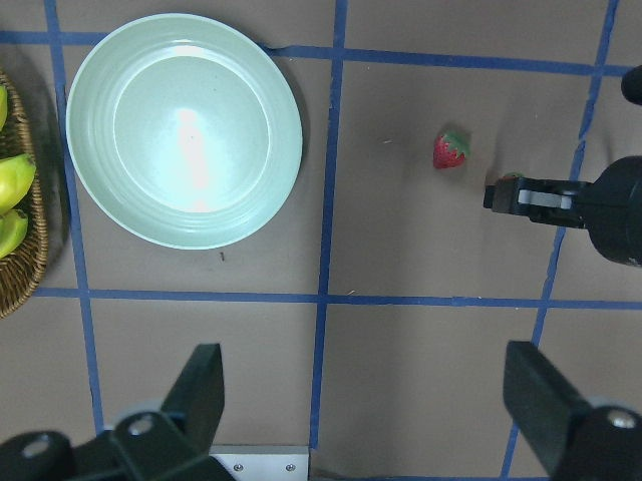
(1) how far is the hand from the plate at (184, 120) at the finger tips
(in inches) Just the number.
Solution: 12.6
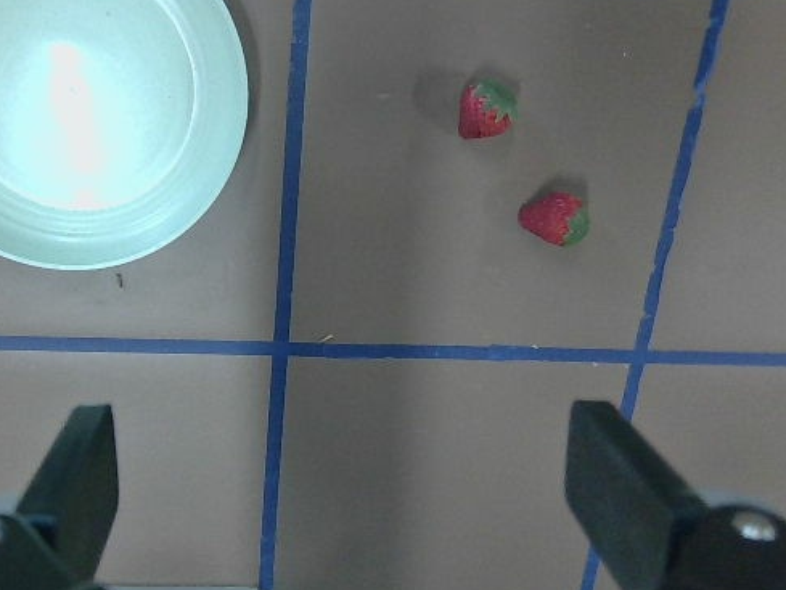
(2) how far is the hand from the plate at (60, 79) at the finger tips
(in inches) Just the number.
Solution: 12.4
